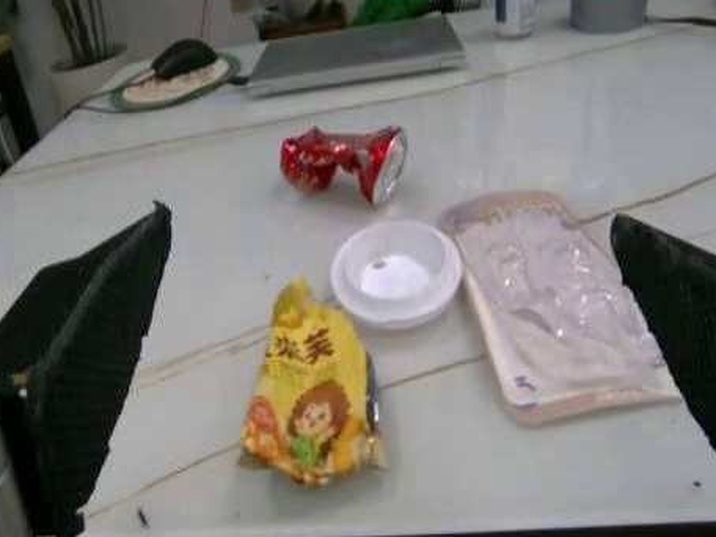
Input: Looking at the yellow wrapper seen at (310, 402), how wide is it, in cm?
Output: 6.5 centimetres
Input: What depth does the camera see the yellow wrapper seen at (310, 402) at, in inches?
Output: 11.2 inches
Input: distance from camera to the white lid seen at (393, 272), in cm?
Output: 39.0 centimetres
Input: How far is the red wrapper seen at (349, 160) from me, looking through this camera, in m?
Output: 0.461 metres
